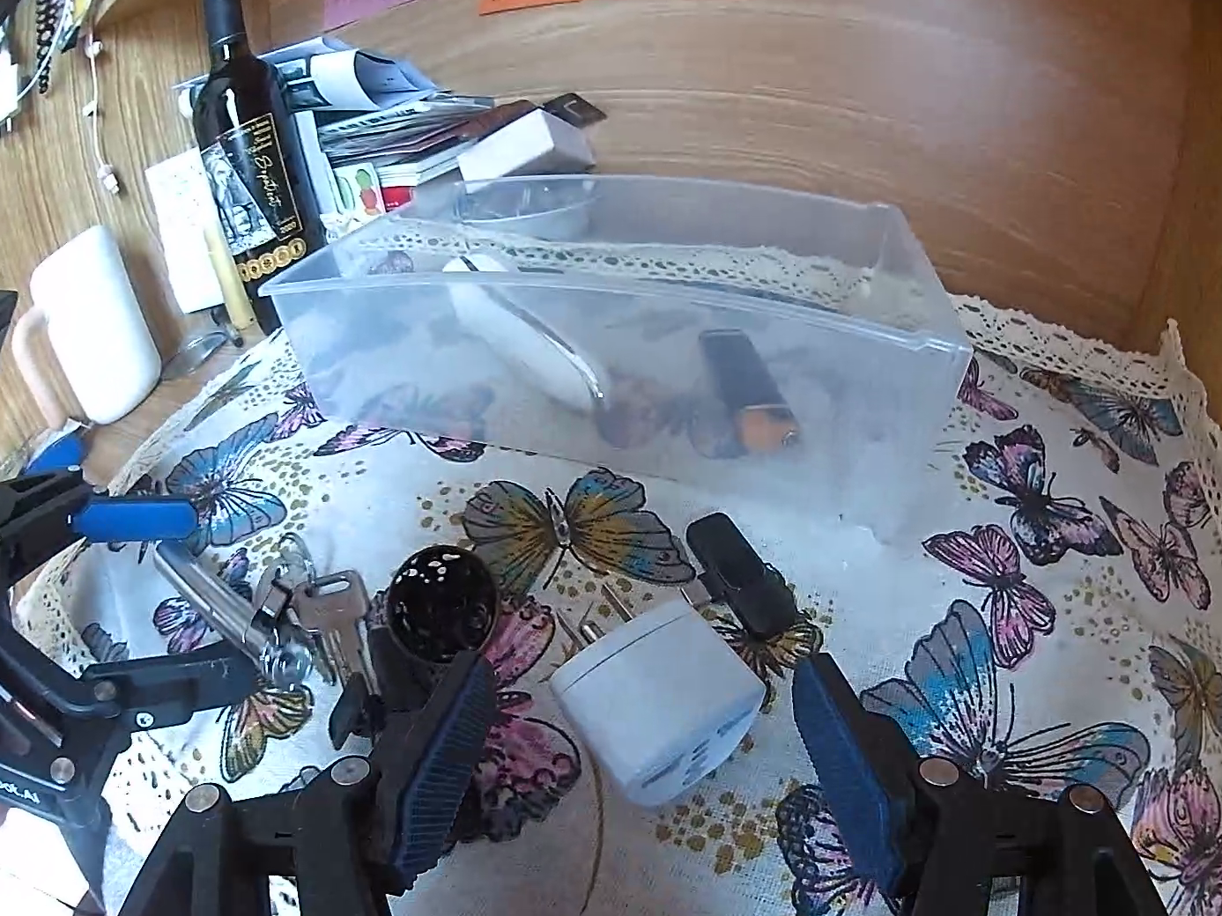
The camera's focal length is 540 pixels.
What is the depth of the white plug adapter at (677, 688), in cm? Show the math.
Real size: about 3.5 cm
Edge pixels: (592, 753), (731, 647)
Size in pixels = sqrt((731 - 592)^2 + (753 - 647)^2) = 175 px
Depth = focal length * real size / size in pixels = 540 * 3.5 / 175 = 10.8 cm
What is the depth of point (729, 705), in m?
0.10
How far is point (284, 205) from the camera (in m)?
0.26
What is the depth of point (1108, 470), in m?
0.19
